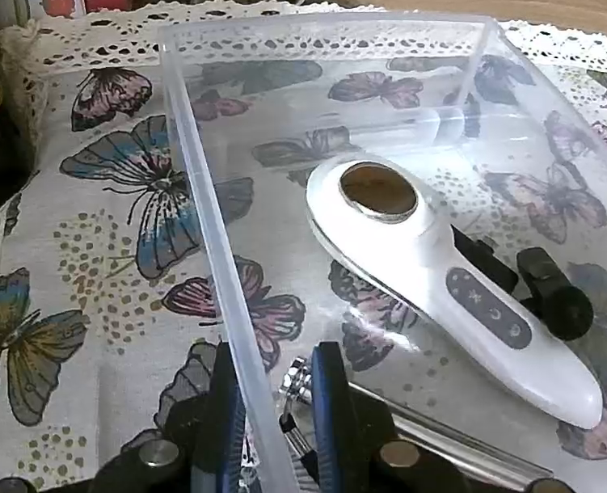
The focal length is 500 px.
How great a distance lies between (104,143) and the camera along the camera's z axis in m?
0.242

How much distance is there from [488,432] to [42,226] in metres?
0.212

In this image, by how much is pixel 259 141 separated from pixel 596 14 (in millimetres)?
420

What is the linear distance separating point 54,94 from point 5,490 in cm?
24.6

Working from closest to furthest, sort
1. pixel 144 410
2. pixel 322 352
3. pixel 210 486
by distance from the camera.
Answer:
pixel 210 486, pixel 322 352, pixel 144 410

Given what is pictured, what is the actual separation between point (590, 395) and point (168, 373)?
161mm

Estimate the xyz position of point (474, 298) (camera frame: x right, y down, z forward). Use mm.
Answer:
(65, 20, 180)

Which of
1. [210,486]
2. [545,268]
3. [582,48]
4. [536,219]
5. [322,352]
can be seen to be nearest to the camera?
[210,486]

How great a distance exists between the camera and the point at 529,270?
0.200 metres

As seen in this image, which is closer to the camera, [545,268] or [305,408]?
[305,408]

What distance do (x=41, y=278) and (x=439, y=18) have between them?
21.8cm

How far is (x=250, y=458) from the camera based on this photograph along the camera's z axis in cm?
15.9

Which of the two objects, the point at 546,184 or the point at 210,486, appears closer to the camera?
the point at 210,486

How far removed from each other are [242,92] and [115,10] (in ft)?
0.315

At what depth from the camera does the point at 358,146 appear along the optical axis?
25.8 cm

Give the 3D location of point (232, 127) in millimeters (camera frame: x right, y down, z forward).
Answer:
(-34, -57, 230)

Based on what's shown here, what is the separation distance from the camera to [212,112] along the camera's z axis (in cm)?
21.8

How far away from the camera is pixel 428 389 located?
18.1 centimetres

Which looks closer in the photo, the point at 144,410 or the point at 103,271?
the point at 144,410

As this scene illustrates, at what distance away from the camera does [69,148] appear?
23.8 cm

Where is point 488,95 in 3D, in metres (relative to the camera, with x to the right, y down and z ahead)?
(0.098, -0.078, 0.240)

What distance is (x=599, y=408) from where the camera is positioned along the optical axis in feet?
0.536

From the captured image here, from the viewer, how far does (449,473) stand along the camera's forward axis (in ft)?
0.240
